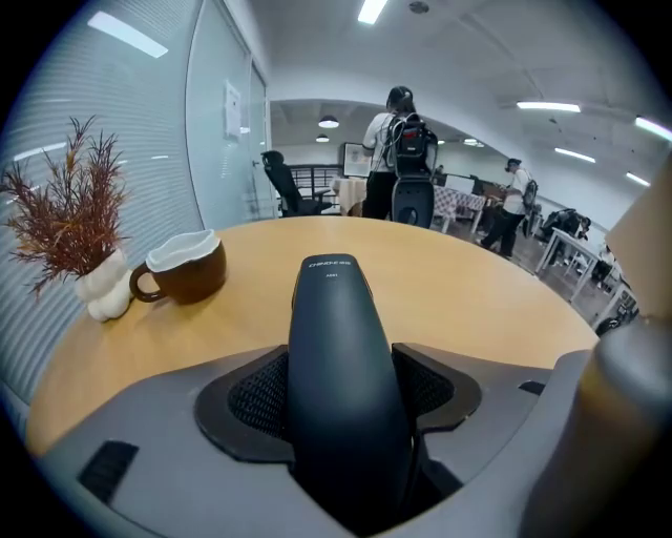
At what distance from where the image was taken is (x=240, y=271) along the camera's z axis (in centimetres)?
21.1

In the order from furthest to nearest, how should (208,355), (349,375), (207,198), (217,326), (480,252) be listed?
(207,198)
(480,252)
(217,326)
(208,355)
(349,375)

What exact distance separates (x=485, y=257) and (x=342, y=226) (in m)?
0.331

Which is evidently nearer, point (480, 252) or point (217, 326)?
point (217, 326)

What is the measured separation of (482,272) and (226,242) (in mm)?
500

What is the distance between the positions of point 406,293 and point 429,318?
0.041 metres

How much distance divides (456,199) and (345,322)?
9.871 feet

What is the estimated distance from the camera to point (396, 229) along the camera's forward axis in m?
0.376

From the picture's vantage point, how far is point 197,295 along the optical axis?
0.149 metres

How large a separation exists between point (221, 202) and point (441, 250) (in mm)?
1311

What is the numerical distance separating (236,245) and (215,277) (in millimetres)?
150

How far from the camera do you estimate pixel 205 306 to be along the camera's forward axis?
0.493ft

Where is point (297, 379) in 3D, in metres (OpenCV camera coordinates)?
(-0.023, 0.063, 0.077)

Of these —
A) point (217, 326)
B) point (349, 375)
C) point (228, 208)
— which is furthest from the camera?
point (228, 208)

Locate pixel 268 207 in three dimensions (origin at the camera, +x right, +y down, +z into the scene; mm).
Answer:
(-1060, -920, 2204)

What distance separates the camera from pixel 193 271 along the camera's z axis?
0.435ft

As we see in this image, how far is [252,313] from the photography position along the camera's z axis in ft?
0.489

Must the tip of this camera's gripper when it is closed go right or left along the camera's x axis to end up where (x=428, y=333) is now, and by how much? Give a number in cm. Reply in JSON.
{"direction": "right", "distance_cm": 7.7}

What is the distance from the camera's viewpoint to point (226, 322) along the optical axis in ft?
0.448

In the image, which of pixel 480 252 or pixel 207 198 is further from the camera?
pixel 207 198

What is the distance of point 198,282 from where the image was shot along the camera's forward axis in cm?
14.2

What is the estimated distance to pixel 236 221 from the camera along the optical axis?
3.969 ft

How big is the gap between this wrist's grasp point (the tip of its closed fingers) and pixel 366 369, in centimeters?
3.3

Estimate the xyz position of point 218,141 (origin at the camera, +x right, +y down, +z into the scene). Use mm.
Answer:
(-854, -909, 791)

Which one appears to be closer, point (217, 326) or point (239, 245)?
point (217, 326)

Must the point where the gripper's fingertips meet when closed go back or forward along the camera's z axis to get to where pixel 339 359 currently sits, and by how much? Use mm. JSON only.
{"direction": "back", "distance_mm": 29}

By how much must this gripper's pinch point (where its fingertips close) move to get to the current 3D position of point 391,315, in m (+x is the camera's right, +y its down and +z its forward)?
(0.045, -0.006, 0.042)
